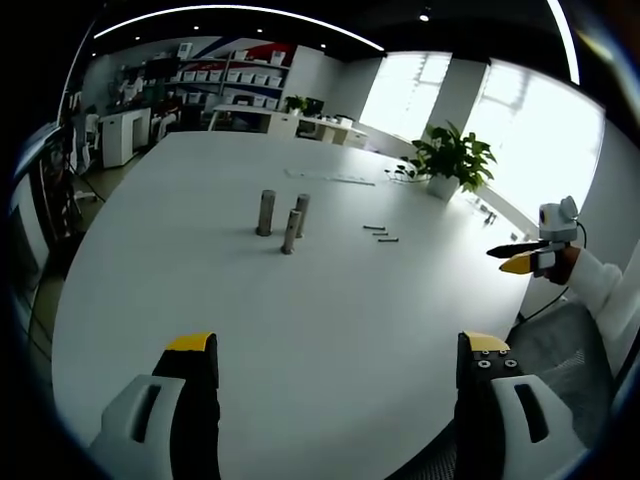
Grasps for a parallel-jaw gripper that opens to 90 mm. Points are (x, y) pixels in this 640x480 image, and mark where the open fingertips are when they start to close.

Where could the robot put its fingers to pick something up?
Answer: [[252, 210], [279, 214]]

